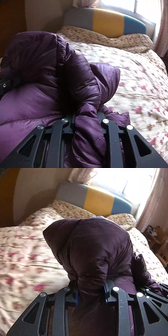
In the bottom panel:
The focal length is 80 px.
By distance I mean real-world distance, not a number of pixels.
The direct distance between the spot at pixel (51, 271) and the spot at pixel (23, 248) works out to 15.7 cm.
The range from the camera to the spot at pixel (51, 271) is 21.1 cm.
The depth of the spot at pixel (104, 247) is 8.8 cm.
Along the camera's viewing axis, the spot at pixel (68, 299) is 6.7 cm out.
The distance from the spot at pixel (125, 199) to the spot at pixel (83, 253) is 158.9 cm.
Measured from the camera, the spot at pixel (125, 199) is 109.6 cm away.
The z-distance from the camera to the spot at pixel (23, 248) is 24.2 cm.
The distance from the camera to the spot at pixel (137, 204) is 114.4 cm.
